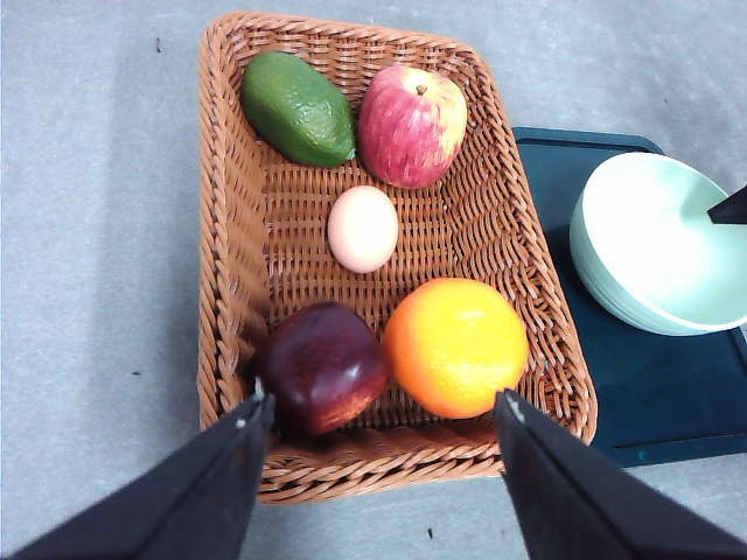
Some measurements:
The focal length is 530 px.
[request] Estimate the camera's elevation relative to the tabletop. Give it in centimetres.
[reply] 30.6
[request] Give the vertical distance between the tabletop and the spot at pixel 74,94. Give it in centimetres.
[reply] 0.0
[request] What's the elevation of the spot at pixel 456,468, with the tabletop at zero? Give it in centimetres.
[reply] 6.4
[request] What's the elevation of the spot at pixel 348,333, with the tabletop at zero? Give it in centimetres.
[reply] 7.2
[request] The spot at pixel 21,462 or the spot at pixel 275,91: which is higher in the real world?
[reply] spot at pixel 275,91
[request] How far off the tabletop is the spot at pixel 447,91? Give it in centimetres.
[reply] 8.1
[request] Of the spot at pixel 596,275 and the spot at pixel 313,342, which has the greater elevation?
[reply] spot at pixel 313,342
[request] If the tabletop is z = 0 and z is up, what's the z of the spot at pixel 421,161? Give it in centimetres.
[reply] 5.7
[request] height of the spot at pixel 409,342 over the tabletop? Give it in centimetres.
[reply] 6.1
